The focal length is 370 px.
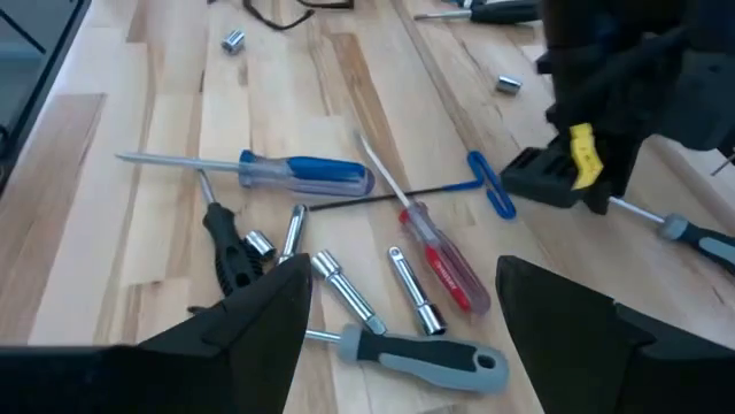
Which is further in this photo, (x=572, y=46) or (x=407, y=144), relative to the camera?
(x=407, y=144)

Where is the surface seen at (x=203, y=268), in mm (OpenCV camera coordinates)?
(-119, 41, 263)

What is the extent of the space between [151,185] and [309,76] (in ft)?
0.67

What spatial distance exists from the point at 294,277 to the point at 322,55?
407 mm

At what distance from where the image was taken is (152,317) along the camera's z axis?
0.781 ft

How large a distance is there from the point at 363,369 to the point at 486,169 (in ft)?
0.69

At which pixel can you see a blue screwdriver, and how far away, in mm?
(301, 173), 297 mm

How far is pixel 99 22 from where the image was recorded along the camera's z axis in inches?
17.13

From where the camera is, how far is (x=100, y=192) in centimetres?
29.2

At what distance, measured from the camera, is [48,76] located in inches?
14.52

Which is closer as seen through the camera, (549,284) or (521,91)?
(549,284)

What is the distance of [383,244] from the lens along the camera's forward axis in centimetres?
29.0

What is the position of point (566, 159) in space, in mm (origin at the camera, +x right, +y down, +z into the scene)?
(132, -35, 252)

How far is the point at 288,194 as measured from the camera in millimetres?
310

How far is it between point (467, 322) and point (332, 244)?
113mm

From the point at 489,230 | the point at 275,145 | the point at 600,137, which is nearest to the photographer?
the point at 600,137

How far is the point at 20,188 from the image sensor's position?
0.941 feet

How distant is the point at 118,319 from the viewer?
0.23 metres
